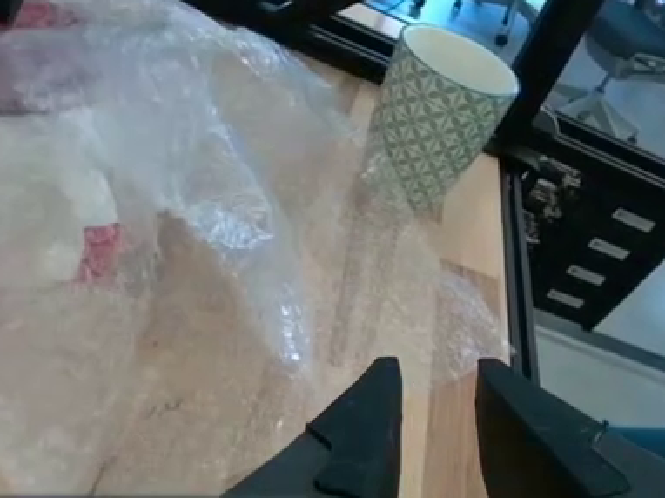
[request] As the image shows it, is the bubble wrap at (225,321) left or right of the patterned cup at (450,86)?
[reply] Left
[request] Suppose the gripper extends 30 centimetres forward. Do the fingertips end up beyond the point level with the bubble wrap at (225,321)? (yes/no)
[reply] Yes
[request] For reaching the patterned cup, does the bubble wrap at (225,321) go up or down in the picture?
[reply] Up
